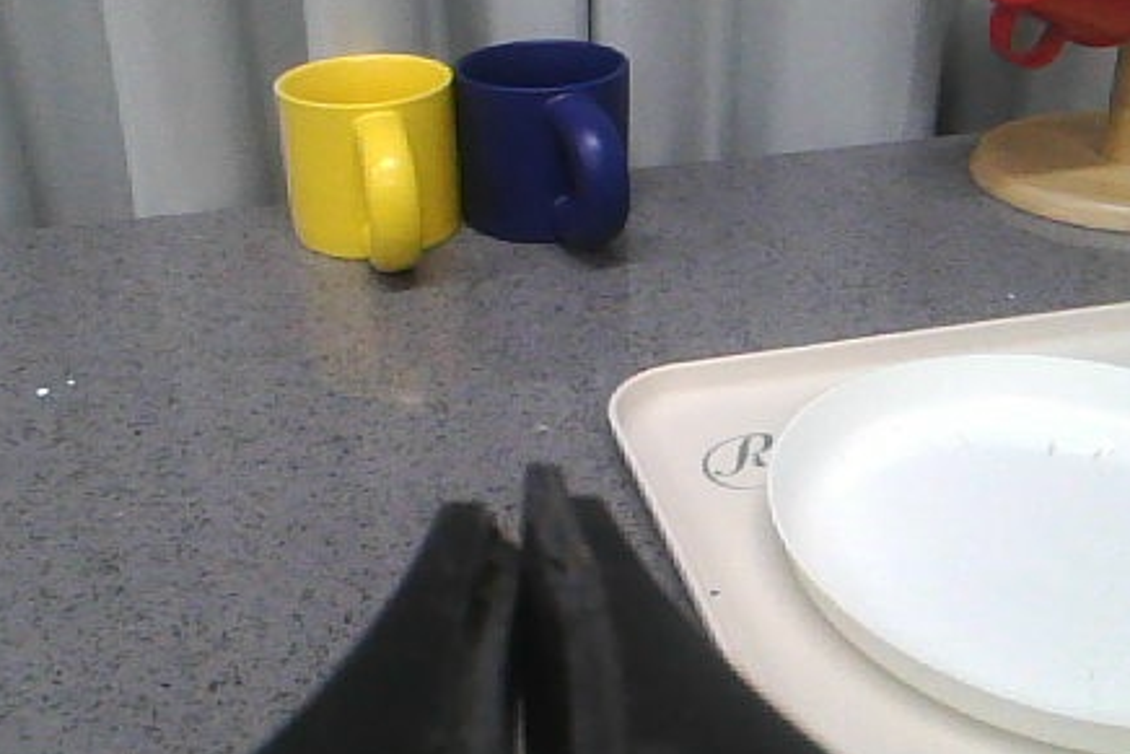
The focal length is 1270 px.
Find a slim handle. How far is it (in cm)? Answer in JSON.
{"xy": [384, 143], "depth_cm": 58.1}
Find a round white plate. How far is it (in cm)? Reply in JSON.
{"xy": [1087, 553], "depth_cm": 39.8}
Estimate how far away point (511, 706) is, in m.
0.10
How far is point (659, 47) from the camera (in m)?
0.70
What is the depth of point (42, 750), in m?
0.35
